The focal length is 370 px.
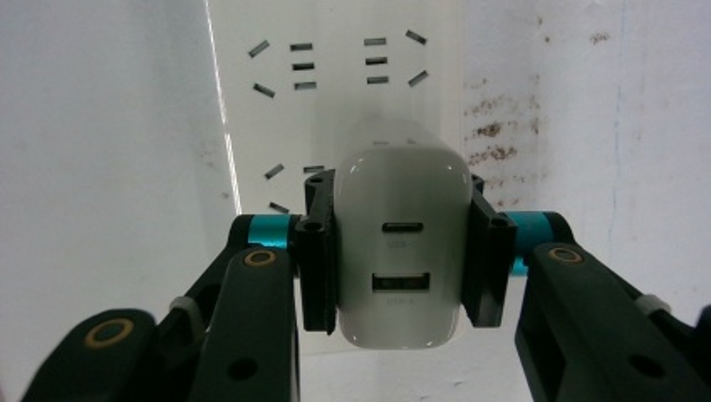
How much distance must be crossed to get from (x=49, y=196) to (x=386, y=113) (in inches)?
5.80

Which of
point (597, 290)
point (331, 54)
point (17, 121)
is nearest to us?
point (597, 290)

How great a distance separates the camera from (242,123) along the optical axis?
0.127m

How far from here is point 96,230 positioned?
159mm

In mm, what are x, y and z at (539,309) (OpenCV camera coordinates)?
(36, 21, 71)

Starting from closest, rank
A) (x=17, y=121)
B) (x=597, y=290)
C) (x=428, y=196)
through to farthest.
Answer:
(x=597, y=290) → (x=428, y=196) → (x=17, y=121)

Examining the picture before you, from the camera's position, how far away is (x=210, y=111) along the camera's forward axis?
0.498 feet

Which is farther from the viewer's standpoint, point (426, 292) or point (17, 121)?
point (17, 121)

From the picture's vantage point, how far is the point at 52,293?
6.44 inches

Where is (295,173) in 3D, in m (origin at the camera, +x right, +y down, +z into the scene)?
(-0.021, -0.010, 0.131)

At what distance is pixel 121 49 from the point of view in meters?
0.145

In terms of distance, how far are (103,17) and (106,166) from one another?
0.194 ft

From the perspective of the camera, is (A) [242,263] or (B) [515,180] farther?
(B) [515,180]

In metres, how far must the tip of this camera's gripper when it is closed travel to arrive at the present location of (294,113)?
0.050

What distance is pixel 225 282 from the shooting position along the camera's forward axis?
6.7cm

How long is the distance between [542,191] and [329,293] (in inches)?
4.97

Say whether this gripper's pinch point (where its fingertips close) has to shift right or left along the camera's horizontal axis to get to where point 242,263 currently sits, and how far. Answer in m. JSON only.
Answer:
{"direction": "left", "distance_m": 0.031}

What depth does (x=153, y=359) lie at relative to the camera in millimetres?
56

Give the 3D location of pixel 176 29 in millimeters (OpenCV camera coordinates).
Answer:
(-71, -68, 144)

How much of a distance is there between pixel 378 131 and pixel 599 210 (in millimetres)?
133

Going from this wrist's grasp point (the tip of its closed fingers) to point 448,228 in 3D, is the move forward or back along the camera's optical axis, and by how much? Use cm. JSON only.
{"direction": "back", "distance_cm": 2.3}

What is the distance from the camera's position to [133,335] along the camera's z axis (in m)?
0.055

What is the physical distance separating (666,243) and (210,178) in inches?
8.62

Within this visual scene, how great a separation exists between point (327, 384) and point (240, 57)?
0.506ft

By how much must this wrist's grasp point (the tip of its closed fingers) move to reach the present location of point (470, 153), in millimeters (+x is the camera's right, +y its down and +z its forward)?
(43, -28, 50)

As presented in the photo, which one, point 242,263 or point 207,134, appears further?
point 207,134

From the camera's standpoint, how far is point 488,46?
0.504 feet
